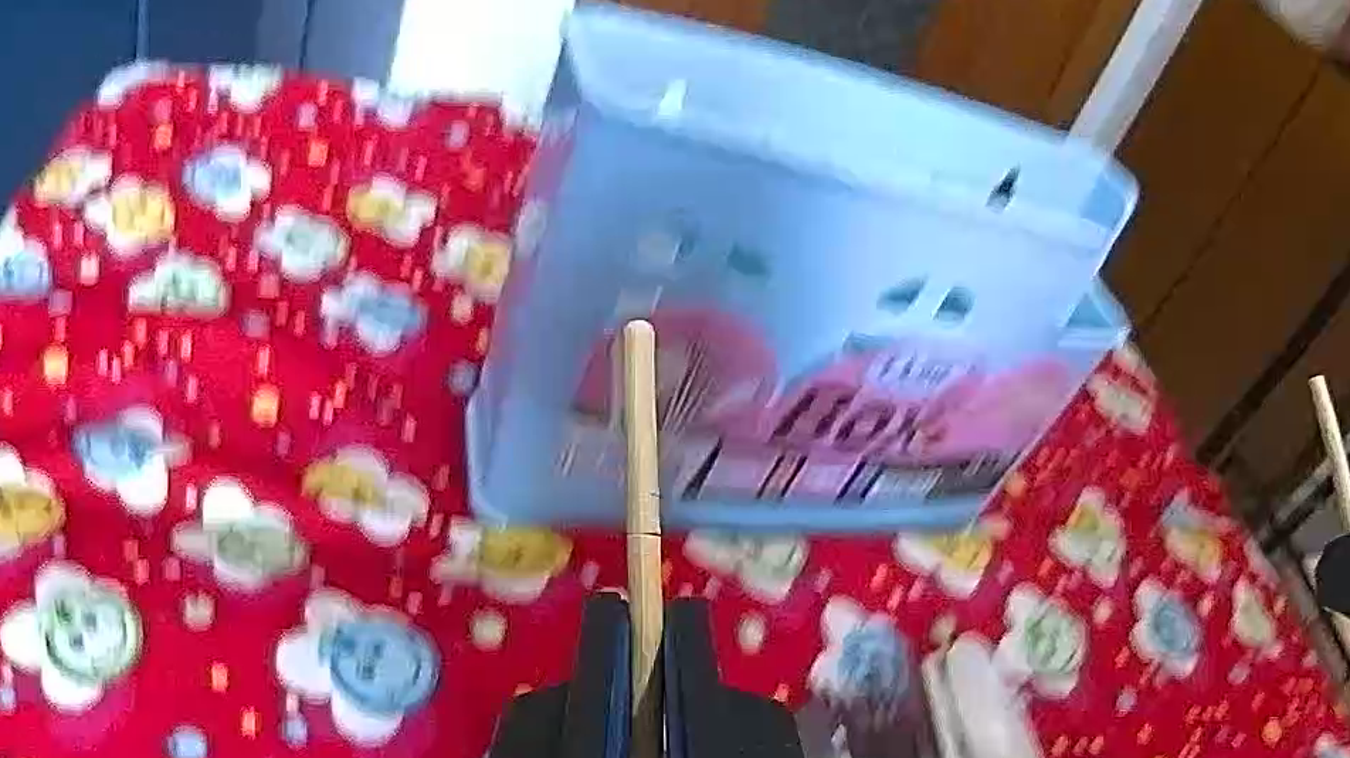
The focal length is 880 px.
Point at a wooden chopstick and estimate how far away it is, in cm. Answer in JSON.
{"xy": [641, 444], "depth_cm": 12.8}
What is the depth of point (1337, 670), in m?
0.361
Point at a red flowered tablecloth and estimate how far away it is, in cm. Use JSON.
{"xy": [135, 500], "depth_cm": 22.0}
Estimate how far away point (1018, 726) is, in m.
0.234
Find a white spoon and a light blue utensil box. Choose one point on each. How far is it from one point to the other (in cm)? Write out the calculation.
White spoon: at (986, 741), depth: about 22.7 cm
Light blue utensil box: at (816, 274), depth: about 20.3 cm
Difference in the image plane: about 14.1 cm
Depth difference = 22.7 - 20.3 = 2.4 cm
Straight-line distance = sqrt(difference in the image plane^2 + depth difference^2) = sqrt(14.1^2 + 2.4^2) = 14.3 cm
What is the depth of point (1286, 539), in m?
0.434
